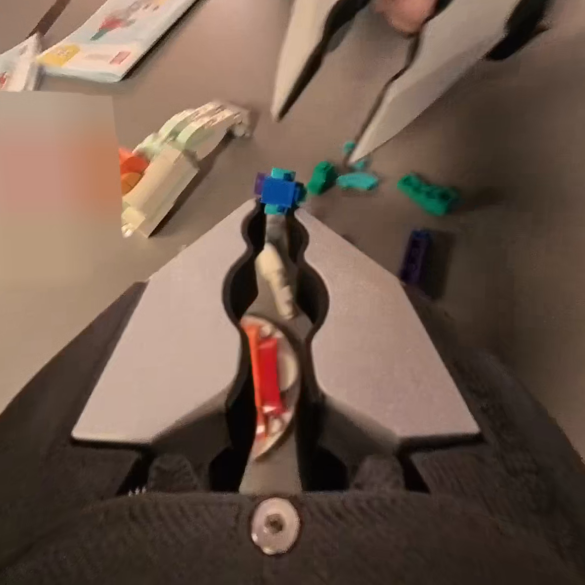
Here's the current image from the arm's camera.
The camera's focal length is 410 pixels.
depth of the purple brick @ (x=418, y=254):
18.2 centimeters
depth of the teal bricks @ (x=358, y=182):
21.0 centimeters
depth of the white assembly @ (x=173, y=169):
21.5 centimeters
depth of the spot at (x=155, y=433):
6.6 centimeters
